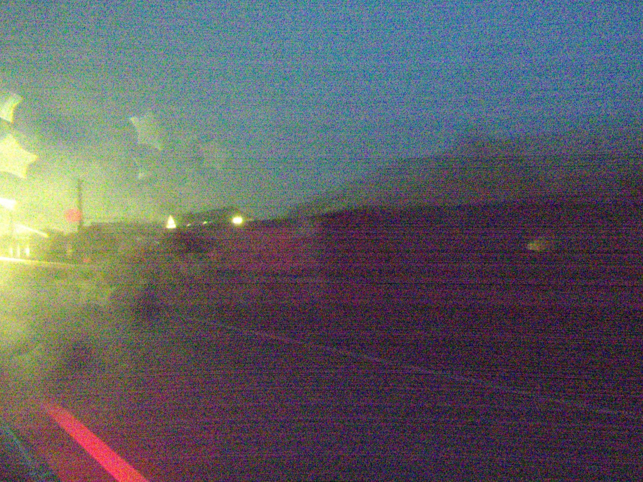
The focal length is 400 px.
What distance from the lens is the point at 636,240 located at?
510cm

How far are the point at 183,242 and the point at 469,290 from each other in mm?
9943

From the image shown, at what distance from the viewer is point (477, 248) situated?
6601mm

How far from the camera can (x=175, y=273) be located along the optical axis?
11.6 metres

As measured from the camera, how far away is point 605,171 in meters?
5.63

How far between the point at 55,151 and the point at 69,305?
10233 mm

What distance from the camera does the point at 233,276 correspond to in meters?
11.3

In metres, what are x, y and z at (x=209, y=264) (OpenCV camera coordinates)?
(-3.36, 0.70, 12.14)

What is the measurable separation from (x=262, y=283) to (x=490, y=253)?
15.4 ft

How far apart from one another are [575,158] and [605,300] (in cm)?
195

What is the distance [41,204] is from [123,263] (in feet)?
16.3

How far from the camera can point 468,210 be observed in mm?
6637

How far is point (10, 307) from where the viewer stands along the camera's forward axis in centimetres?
1078

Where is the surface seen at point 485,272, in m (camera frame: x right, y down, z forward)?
(2.69, 0.50, 6.50)

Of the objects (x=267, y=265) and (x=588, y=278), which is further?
(x=267, y=265)

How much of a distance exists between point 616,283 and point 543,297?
92 centimetres

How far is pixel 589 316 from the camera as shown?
14.9 feet

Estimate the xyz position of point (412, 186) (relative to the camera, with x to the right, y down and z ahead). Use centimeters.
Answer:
(221, -129, 970)

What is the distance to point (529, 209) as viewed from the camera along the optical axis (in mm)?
5976

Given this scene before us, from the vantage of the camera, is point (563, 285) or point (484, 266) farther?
point (484, 266)

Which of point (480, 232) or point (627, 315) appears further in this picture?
point (480, 232)

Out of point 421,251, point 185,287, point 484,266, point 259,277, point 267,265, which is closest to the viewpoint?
point 484,266

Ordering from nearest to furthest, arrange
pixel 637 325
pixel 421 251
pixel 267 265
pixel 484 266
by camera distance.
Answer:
1. pixel 637 325
2. pixel 484 266
3. pixel 421 251
4. pixel 267 265
